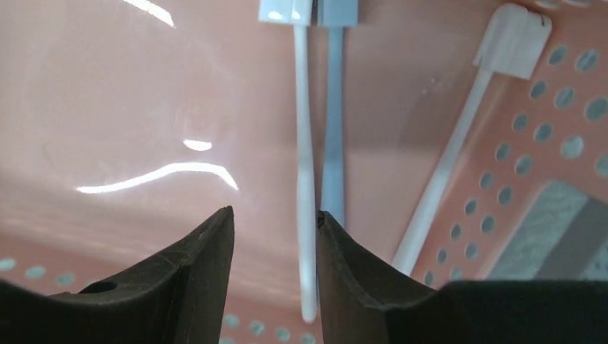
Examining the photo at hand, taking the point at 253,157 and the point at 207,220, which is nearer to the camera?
the point at 207,220

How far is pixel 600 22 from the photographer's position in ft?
0.468

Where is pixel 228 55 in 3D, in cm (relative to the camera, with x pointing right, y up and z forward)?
(-3.5, 5.4, 17.4)

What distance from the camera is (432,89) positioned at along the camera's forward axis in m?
0.185

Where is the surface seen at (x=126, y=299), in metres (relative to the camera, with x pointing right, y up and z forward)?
(-0.029, -0.020, 0.060)

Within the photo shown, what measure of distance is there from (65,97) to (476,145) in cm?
20.1

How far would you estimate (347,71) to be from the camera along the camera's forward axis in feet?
0.590

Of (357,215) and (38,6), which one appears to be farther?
(357,215)

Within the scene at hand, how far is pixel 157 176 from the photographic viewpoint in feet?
0.643

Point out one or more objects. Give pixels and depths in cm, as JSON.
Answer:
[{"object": "white toothbrush", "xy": [306, 153], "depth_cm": 19.0}]

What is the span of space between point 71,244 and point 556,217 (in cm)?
23.3

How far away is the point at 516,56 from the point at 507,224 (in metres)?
0.072

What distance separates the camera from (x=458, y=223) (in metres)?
0.190

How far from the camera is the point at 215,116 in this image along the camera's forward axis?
18.5 cm

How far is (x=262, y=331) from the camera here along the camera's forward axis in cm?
20.6

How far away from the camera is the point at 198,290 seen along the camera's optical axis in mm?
90

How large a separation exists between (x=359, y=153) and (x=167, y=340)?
144 millimetres
